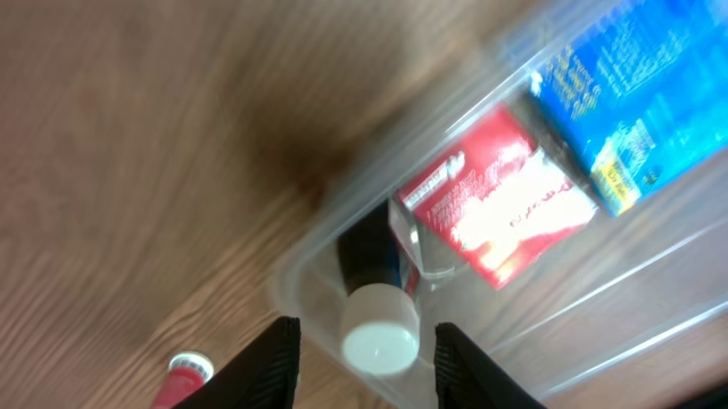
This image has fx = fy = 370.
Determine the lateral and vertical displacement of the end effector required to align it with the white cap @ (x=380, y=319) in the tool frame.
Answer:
Right 0.2 inches, down 0.8 inches.
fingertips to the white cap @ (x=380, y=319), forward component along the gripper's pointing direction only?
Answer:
1.1 inches.
